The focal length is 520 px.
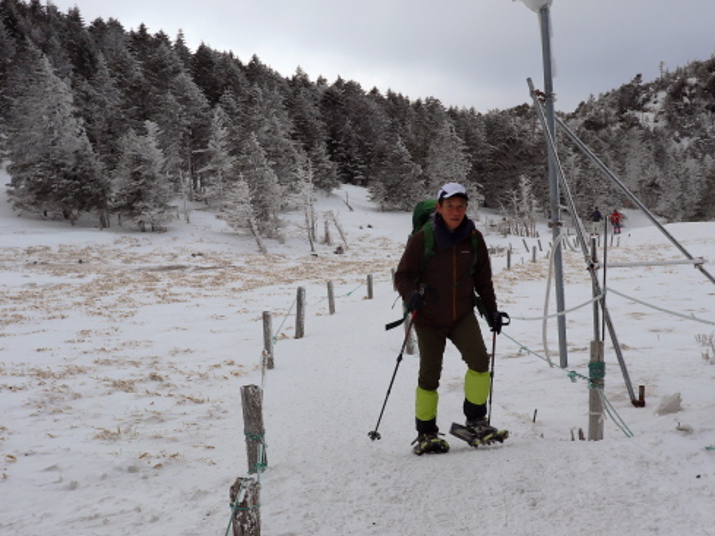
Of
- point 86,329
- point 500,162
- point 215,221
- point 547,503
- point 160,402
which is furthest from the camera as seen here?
point 500,162

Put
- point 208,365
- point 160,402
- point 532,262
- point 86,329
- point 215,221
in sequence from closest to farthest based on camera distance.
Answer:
point 160,402 → point 208,365 → point 86,329 → point 532,262 → point 215,221

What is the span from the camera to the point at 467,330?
177 inches

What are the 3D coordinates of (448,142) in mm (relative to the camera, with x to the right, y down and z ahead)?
(9589, -13065, 54571)

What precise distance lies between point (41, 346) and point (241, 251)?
28931mm

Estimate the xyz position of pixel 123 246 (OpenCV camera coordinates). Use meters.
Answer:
(-16.36, -1.45, 38.41)

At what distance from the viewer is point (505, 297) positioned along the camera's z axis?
1767cm

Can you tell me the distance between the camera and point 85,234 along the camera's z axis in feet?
134

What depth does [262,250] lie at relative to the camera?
40378 mm

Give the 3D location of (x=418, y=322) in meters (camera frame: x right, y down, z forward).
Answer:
(0.55, 0.48, 4.55)

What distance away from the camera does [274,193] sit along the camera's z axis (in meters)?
44.2

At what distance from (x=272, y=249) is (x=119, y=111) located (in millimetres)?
26695

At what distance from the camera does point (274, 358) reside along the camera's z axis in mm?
10322

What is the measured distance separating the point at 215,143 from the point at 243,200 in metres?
11.6

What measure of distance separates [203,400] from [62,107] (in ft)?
154

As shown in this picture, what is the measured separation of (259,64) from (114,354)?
73.9m

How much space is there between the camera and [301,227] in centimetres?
4696

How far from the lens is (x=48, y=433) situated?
6.12 m

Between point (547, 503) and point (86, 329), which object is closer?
point (547, 503)

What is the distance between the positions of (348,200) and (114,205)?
27.5m

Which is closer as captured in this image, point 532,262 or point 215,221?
point 532,262

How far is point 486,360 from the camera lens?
4.53 m

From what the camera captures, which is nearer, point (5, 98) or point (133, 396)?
point (133, 396)
